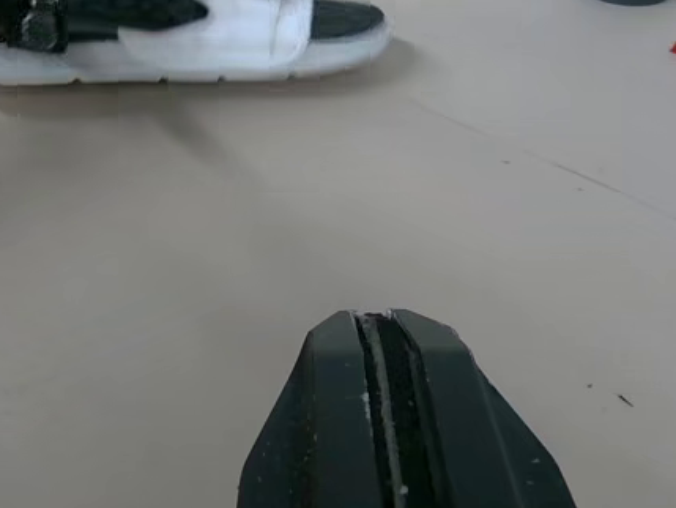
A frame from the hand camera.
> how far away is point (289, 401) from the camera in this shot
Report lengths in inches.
2.9 in
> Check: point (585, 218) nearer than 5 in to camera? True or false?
false
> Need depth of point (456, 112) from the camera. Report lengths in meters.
0.343 m
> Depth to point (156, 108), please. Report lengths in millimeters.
337 mm
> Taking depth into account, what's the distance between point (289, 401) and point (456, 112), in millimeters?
295 mm
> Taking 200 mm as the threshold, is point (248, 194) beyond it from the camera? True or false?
true
